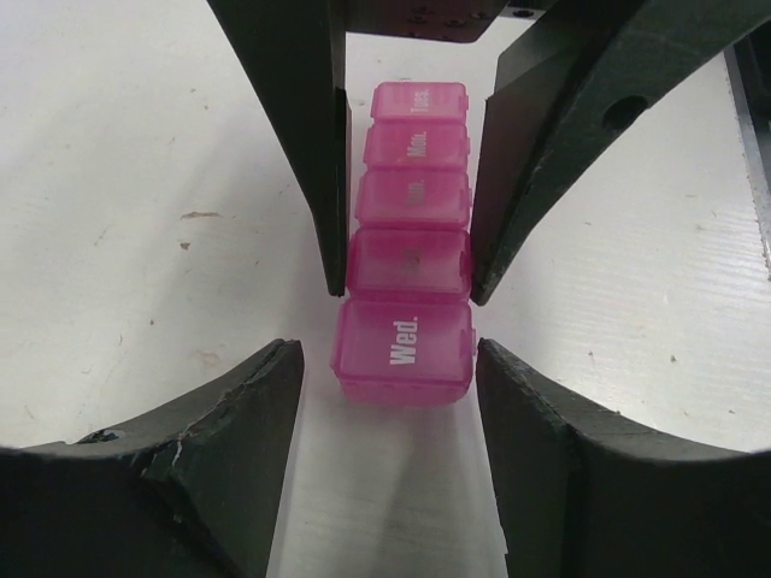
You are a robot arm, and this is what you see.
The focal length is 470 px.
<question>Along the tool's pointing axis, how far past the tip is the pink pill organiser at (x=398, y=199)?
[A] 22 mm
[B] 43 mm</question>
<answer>B</answer>
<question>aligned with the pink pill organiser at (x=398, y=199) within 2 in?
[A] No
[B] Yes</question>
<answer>B</answer>
